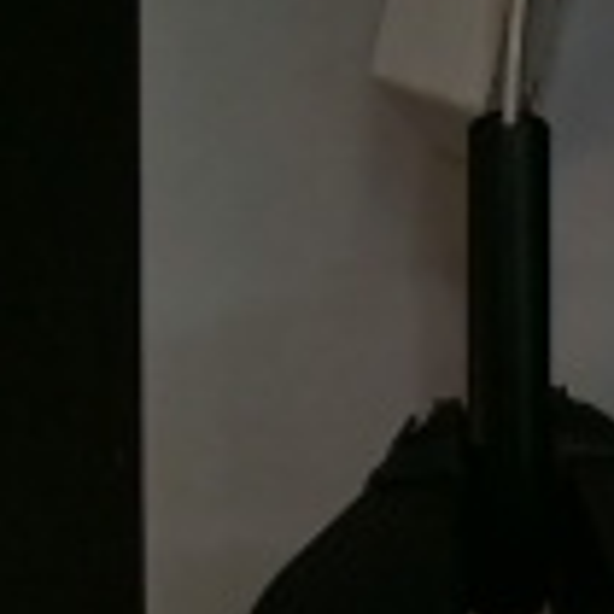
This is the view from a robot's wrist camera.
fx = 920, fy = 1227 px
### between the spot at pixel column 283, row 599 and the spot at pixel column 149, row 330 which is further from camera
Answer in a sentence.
The spot at pixel column 149, row 330 is deeper.

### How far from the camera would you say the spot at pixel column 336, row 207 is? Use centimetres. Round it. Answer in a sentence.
The depth is 20 centimeters.

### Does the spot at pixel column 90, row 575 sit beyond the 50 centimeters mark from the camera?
no

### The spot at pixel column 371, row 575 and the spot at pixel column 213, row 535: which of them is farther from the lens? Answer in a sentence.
I'd go with the spot at pixel column 213, row 535.

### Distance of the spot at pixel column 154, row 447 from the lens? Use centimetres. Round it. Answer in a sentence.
Its depth is about 21 centimeters.

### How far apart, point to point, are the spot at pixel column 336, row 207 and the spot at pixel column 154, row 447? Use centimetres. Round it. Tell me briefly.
6 centimeters

